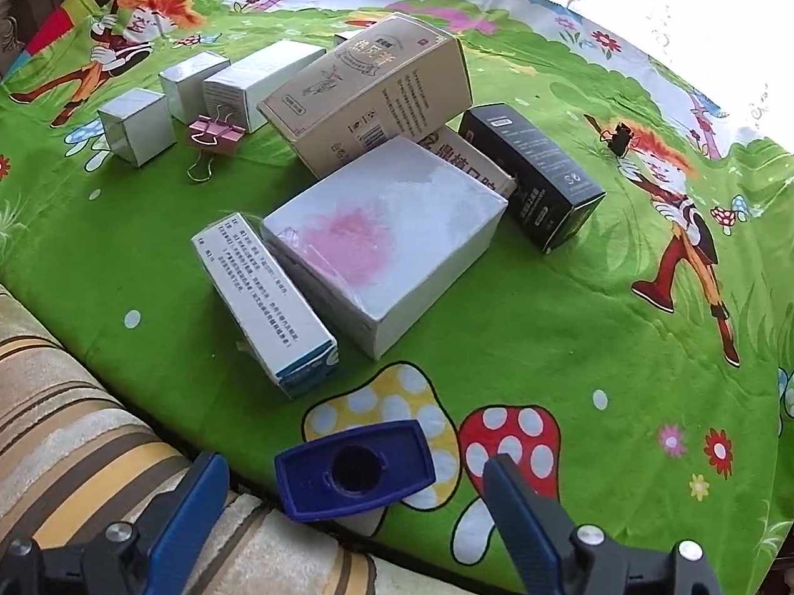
If I poke the black box located at (556, 196) on its left side, will it slide toward the centre of the photo?
A. yes
B. no
Answer: B
If you stood in front of the camera, facing it, which way, right or left, would you turn your head to look straight at the small printed box located at (137, 123)?
A. left
B. right
Answer: B
